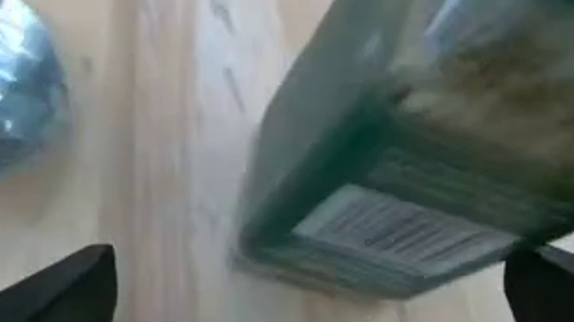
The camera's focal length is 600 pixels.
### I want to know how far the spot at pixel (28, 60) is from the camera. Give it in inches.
4.9 in or so.

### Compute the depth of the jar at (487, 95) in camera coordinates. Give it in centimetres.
It's about 6.9 cm away.

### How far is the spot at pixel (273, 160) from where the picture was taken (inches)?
It's about 4.6 in away.

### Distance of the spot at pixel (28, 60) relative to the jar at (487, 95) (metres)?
Around 0.097 m.

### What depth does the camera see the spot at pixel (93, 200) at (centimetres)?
Depth: 13.3 cm.

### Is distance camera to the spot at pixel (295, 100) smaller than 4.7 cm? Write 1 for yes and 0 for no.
0

